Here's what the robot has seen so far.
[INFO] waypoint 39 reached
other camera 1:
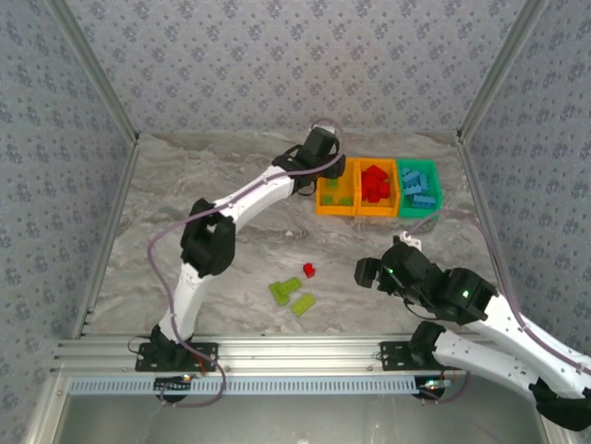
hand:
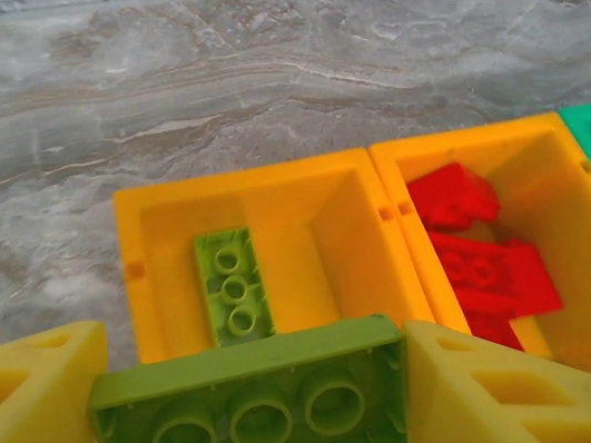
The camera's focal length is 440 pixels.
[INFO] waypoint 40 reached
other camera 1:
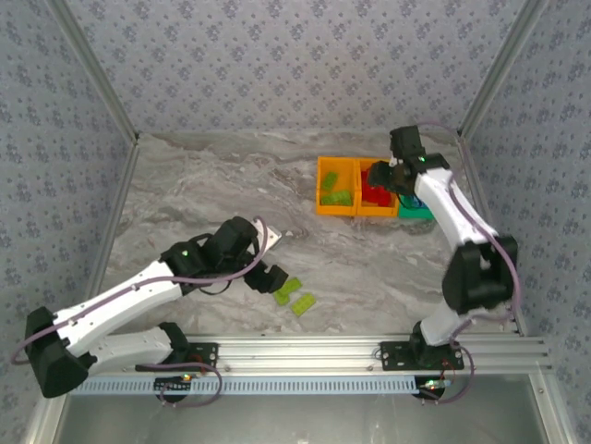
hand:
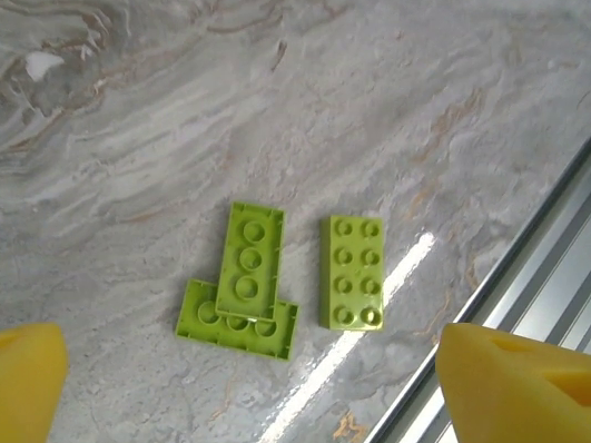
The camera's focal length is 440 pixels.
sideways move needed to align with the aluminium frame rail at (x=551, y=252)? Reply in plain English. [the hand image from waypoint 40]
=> Estimate: 204 millimetres to the right.
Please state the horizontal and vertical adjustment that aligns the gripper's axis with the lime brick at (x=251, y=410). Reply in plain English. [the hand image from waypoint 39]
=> 0 millimetres to the right and 5 millimetres down should do it.
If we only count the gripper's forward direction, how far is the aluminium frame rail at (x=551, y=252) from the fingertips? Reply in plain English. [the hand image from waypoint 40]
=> 177 millimetres along the approach axis.
